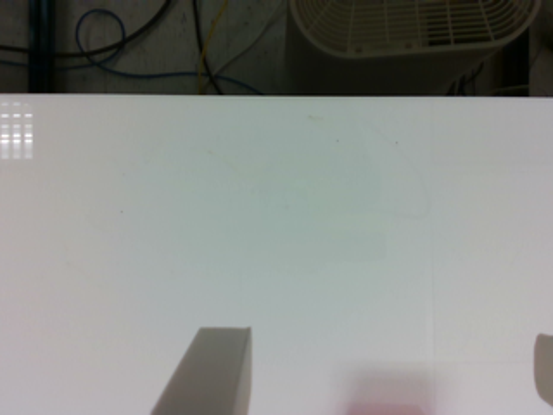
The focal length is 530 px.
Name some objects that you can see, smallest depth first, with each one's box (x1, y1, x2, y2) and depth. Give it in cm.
- black cable: [0, 0, 173, 59]; 106.6 cm
- black cable: [192, 0, 225, 95]; 107.0 cm

